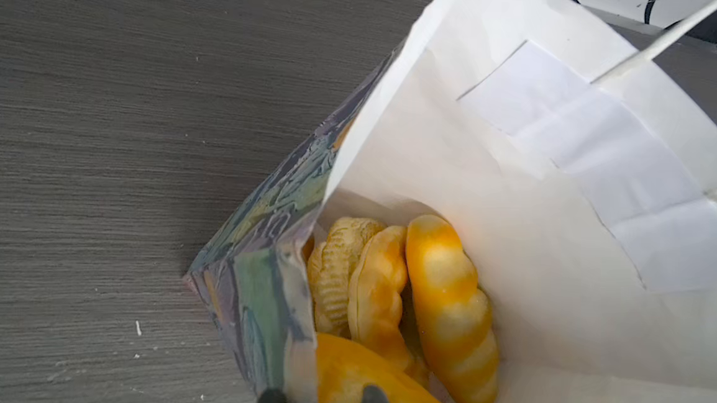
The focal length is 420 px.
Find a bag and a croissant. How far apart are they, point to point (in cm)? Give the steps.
Bag: at (635, 232), depth: about 17.2 cm
Croissant: at (453, 312), depth: about 24.2 cm
Difference in the image plane: about 7.2 cm
Depth difference = 24.2 - 17.2 = 7.0 cm
Total distance = sqrt(difference in the image plane^2 + depth difference^2) = sqrt(7.2^2 + 7.0^2) = 10.0 cm
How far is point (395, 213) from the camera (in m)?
0.268
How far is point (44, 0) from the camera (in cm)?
33.3
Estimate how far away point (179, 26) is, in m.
0.367
